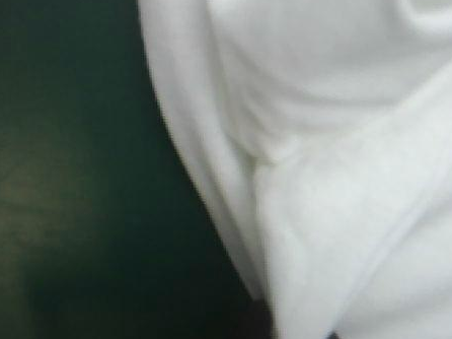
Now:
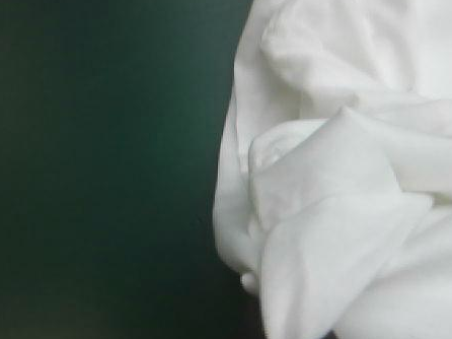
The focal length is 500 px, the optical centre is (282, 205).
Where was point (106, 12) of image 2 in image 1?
out of view
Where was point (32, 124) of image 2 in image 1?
out of view
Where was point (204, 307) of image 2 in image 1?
[120, 209]
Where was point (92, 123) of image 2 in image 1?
out of view
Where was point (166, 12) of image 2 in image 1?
out of view
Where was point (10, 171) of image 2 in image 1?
out of view
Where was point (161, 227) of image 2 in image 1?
out of view
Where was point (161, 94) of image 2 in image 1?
out of view
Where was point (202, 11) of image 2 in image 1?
out of view
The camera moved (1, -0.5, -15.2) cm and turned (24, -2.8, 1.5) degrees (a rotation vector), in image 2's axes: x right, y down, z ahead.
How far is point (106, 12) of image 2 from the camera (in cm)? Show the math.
Same point in image 1: out of view, so can't triangulate
Estimated depth ≈ 27.1 cm
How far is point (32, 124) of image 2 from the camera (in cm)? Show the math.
Same point in image 1: out of view, so can't triangulate
Estimated depth ≈ 26.1 cm
